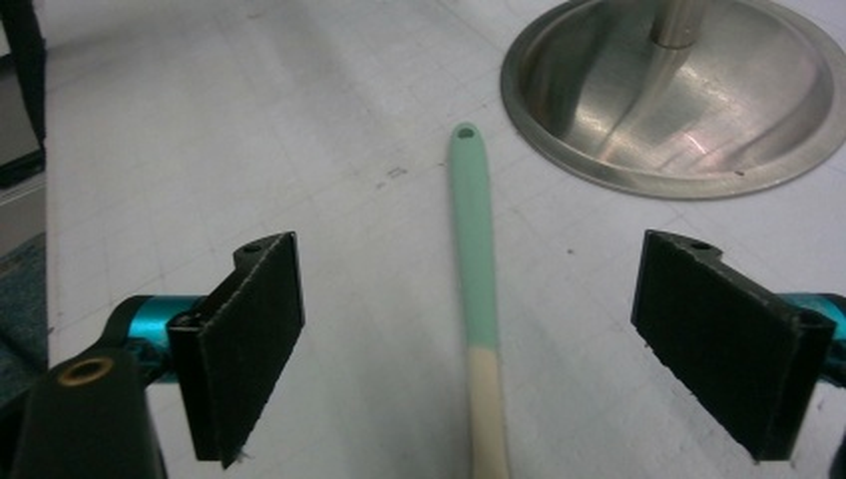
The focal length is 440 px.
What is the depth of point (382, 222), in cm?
18.4
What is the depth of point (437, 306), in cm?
15.9
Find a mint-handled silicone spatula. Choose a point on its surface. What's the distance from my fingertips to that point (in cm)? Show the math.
Where the fingertips would meet: at (457, 264), depth ~ 11.2 cm
Mint-handled silicone spatula: at (473, 290), depth ~ 15.6 cm
Forward = object depth - fingertip depth = 15.6 - 11.2 = 4.4 cm
Right of the fingertips ~ 0.9 cm
Down from the fingertips ~ 1.2 cm
Straight-line distance = sqrt(forward**2 + right**2 + down**2) = sqrt(4.4**2 + 0.9**2 + 1.2**2) = 4.6 cm
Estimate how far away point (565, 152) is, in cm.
18.4
